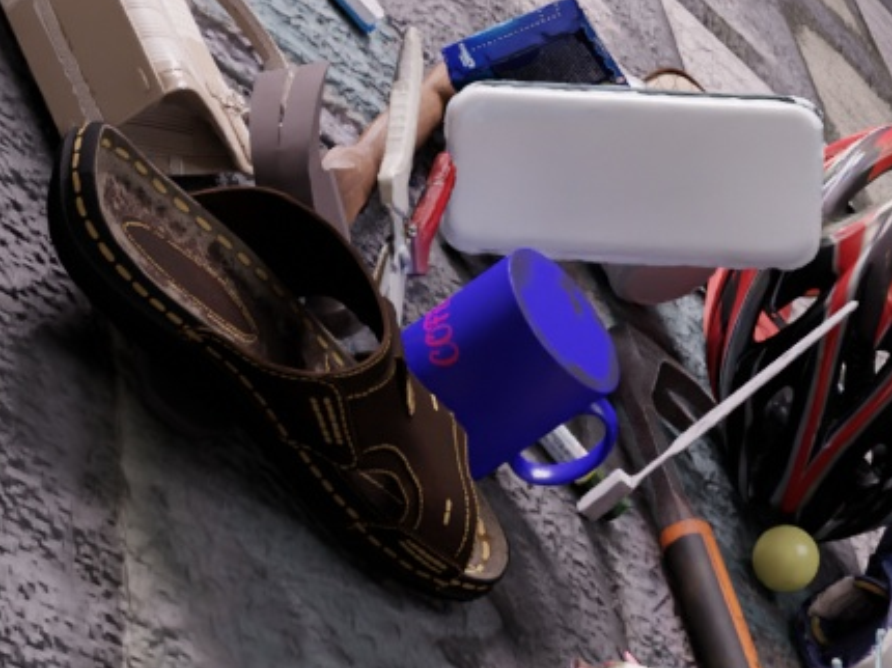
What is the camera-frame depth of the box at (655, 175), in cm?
107.8
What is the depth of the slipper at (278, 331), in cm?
75.9
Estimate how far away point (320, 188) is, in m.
0.946
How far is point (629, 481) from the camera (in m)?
0.955
